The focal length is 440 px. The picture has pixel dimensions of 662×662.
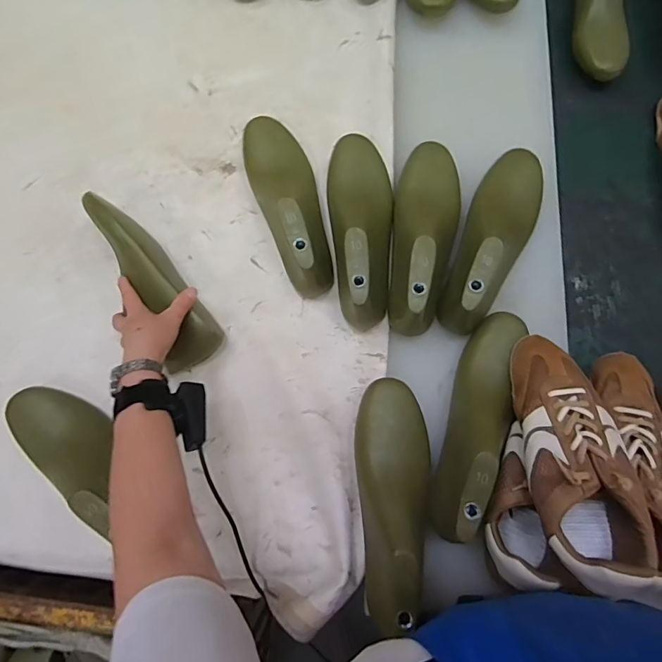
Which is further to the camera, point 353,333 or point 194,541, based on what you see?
point 353,333

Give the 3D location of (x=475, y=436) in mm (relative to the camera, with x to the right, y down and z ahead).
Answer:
(162, 119, 495)

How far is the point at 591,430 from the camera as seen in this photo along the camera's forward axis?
44.2 cm

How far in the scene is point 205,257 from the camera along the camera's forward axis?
62.4 cm

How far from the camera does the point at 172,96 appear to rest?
69.4 centimetres

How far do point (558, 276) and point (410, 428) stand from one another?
29.8 centimetres

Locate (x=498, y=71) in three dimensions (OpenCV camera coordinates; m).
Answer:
(0.250, -0.388, 0.660)

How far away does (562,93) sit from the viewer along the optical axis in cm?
67.4

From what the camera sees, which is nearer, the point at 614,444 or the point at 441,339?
the point at 614,444

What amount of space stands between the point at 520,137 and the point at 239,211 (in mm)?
428

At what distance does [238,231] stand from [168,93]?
0.892 feet

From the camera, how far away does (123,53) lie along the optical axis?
0.721 meters

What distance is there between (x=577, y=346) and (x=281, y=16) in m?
0.684

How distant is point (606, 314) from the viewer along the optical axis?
2.047 ft

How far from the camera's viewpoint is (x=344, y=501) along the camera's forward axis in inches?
20.40

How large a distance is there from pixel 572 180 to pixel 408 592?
0.589 meters

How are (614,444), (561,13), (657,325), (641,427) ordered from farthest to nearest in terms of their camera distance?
(561,13)
(657,325)
(641,427)
(614,444)

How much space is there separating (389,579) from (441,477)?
0.409 ft

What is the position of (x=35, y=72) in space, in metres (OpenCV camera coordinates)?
(-0.484, -0.424, 0.723)

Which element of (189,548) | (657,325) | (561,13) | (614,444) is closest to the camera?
(189,548)

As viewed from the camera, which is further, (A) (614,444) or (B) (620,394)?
(B) (620,394)

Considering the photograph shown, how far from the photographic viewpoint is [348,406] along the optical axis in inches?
21.82

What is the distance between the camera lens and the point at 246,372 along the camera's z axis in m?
0.575
